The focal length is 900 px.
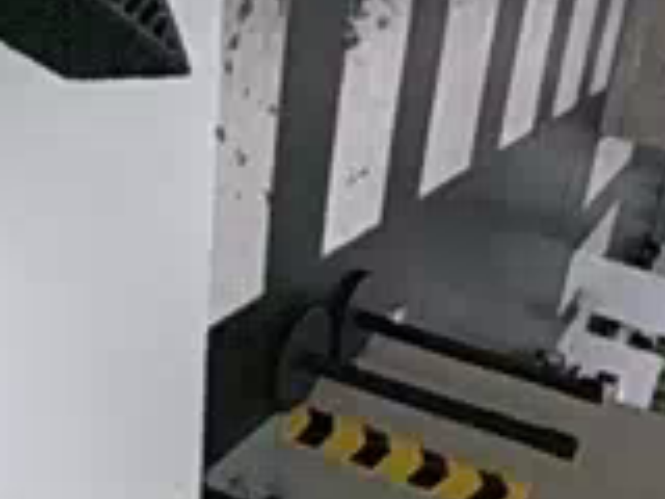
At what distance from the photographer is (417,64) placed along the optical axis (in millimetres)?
3006

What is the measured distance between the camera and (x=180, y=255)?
0.683m

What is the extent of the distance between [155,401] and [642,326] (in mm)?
7435

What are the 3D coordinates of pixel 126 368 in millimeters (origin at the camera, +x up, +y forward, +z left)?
(-84, 663, 139)

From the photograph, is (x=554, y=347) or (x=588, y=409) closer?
(x=588, y=409)

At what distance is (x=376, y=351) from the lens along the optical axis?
335.5 cm

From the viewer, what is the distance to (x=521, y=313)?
581.5 cm

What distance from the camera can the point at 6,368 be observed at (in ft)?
1.833

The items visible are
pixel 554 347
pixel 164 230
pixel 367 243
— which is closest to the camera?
pixel 164 230

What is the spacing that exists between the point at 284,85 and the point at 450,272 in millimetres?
1949

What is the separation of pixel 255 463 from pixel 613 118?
470.2cm

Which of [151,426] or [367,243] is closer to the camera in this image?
[151,426]

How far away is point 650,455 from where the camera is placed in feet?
9.253

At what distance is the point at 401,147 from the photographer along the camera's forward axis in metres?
3.092

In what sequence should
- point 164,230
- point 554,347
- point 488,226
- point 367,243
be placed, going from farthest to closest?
point 554,347
point 488,226
point 367,243
point 164,230

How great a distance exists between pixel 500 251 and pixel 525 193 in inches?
15.46

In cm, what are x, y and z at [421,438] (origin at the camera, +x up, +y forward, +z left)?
(-59.2, 278.8, -28.4)

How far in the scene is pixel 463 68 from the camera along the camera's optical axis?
11.264 feet

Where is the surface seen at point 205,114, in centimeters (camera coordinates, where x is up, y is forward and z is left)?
(9.3, 66.6, 8.4)

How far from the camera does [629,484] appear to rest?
2.663m

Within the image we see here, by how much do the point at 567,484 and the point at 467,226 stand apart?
166.6 cm

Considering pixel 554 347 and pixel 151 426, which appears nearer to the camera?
pixel 151 426

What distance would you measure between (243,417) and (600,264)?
5602mm
